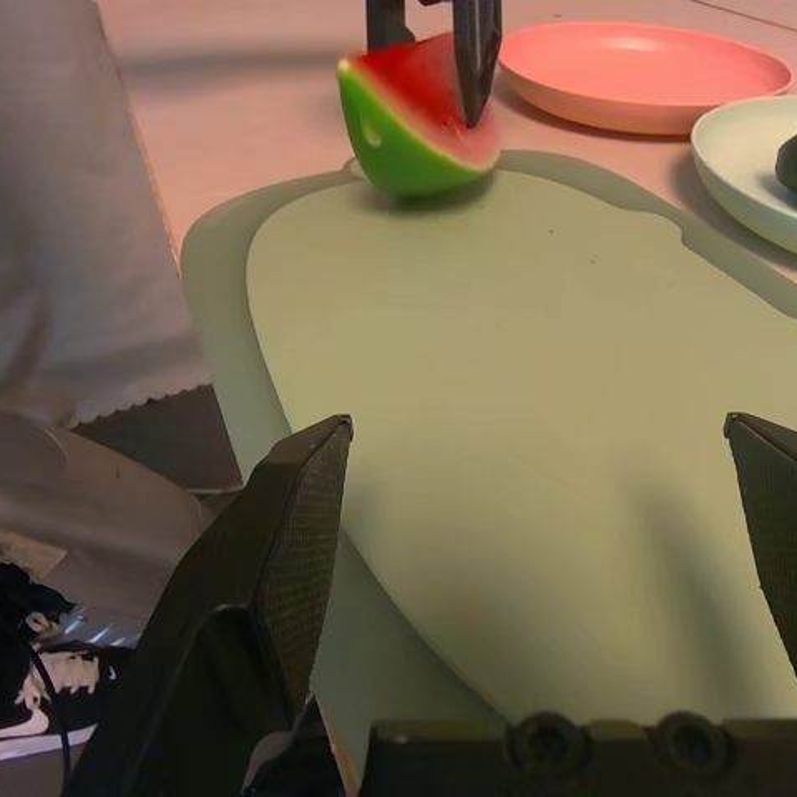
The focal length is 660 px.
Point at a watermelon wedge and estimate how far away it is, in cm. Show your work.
Location: (415, 145)
Edges: (401, 46), (438, 192)
Span in pixels = √((438 − 401)² + (192 − 46)²) = 151 px
Physical span ≈ 6.2 cm
Distance = focal length × physical span / span in pixels = 660 × 6.2 / 151 = 27.1 cm
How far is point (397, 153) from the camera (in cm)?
27.8
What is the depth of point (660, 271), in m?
0.276
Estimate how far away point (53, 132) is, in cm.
100.1
